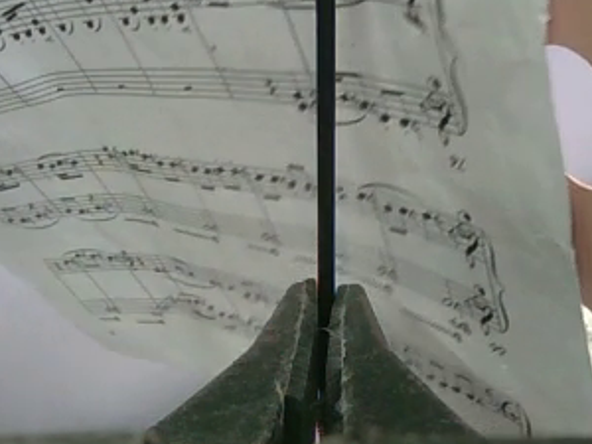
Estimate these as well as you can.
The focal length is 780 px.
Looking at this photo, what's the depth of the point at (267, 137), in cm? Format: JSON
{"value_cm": 19.7}
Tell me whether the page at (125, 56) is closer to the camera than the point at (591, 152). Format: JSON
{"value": false}
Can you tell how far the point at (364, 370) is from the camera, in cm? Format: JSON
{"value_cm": 9.8}
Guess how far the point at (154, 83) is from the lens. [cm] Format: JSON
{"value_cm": 18.9}
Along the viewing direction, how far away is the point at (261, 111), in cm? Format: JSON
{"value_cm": 19.1}
